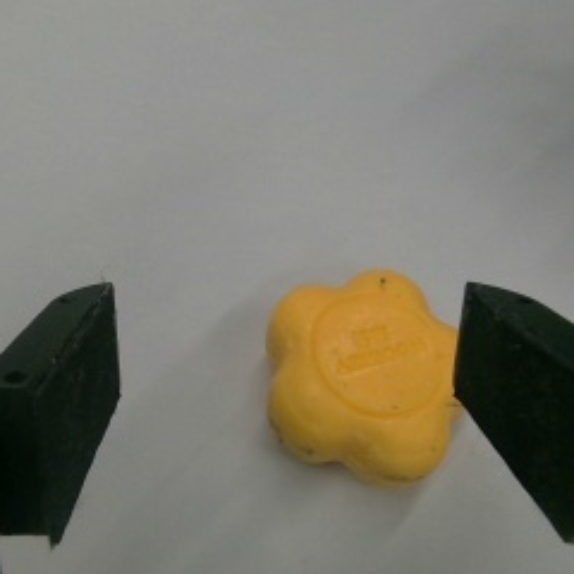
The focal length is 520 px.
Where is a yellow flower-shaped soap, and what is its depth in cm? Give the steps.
Location: (359, 345)
Edge pixels: (363, 273), (363, 477)
Size in pixels = 477 - 273 = 204 px
True size ≈ 6.0 cm
Distance = focal length × true size / size in pixels = 520 × 6.0 / 204 = 15.3 cm
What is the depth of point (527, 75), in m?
0.264
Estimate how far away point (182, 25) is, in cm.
28.1
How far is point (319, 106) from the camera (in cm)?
24.9
